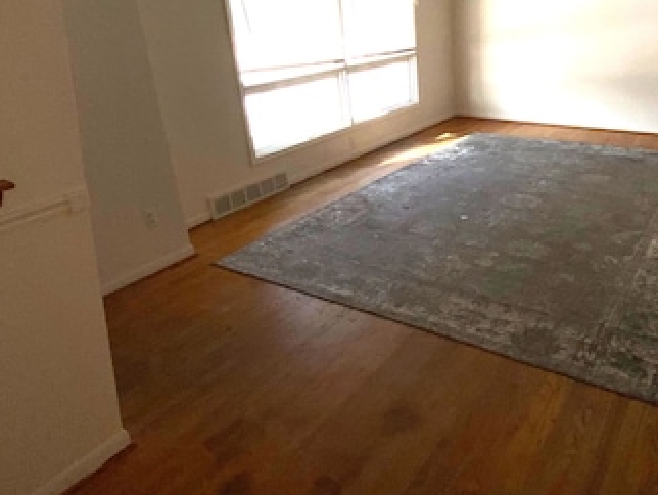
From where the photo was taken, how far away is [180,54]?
3.47 m

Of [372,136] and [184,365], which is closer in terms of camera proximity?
[184,365]

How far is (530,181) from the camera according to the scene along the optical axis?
3.68m

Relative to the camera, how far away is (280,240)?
3.39 metres

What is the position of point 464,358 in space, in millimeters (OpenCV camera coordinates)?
(600, 466, 2102)

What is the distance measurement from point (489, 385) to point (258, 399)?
906 millimetres

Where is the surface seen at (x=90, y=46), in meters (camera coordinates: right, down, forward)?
(-1.16, -1.05, 2.74)

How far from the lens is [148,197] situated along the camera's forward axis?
3192mm

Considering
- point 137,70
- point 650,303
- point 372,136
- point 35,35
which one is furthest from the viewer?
point 372,136

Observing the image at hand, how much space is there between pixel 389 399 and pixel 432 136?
3939 millimetres

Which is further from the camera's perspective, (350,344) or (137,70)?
(137,70)

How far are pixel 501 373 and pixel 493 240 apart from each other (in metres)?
1.12

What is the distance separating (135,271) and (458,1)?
4.67 meters

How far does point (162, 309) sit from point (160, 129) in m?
1.05

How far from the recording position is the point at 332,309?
2.59 meters

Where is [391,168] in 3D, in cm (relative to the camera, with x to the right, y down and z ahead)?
(61, -74, 446)

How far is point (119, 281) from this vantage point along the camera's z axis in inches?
124

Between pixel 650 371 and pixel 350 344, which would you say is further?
pixel 350 344

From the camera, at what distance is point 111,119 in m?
2.92

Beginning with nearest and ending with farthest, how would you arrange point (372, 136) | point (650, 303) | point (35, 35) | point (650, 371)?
point (35, 35) < point (650, 371) < point (650, 303) < point (372, 136)

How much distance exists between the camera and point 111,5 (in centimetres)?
275

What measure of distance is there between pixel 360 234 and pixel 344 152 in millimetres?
1766

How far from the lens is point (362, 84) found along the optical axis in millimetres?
4870
